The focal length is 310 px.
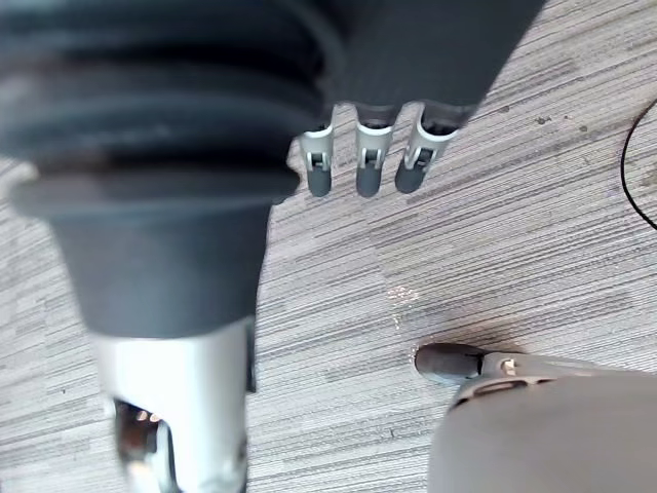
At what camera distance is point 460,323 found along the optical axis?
0.540 metres

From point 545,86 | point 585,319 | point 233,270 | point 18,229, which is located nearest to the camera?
point 233,270

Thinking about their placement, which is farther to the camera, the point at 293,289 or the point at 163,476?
the point at 293,289

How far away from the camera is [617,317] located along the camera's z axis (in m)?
0.467

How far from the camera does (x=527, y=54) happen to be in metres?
0.578

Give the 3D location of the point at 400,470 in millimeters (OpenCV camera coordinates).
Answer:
(139, 366, 530)

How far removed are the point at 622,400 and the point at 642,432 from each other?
3.8cm

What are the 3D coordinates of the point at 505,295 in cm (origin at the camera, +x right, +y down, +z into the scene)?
(31.5, 6.2, 52.4)

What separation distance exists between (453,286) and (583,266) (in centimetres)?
19.8

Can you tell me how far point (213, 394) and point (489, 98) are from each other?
0.711 m

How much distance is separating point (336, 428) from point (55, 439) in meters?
0.794

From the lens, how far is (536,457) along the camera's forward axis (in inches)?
6.34

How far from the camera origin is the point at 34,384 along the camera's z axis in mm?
893

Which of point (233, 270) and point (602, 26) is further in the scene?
point (602, 26)

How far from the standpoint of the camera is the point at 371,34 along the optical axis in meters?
0.058

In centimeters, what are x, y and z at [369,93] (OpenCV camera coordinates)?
(1.1, -3.9, 7.2)

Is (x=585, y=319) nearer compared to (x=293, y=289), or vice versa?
(x=585, y=319)

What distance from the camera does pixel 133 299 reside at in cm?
6.1

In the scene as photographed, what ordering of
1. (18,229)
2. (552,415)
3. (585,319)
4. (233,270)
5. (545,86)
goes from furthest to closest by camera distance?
(18,229) → (545,86) → (585,319) → (552,415) → (233,270)

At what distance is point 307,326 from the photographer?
0.635 metres

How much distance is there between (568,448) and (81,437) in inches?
40.71

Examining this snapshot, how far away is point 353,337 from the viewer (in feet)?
1.965

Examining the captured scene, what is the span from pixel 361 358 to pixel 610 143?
0.563m
